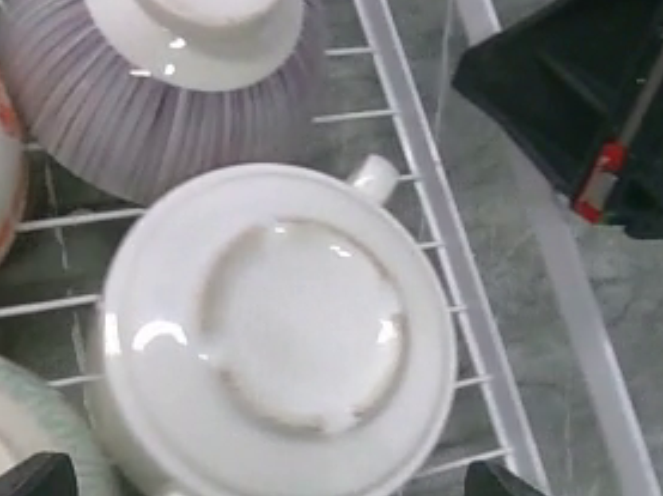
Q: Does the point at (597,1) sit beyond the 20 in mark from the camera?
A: no
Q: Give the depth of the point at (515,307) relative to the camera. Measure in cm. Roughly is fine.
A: 41 cm or so.
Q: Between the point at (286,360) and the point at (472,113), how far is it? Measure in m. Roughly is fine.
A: ~0.22 m
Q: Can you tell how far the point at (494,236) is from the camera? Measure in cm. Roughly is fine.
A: 42 cm.
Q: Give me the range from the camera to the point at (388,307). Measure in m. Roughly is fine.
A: Maybe 0.27 m.
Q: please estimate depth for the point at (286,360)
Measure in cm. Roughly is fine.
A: 25 cm.
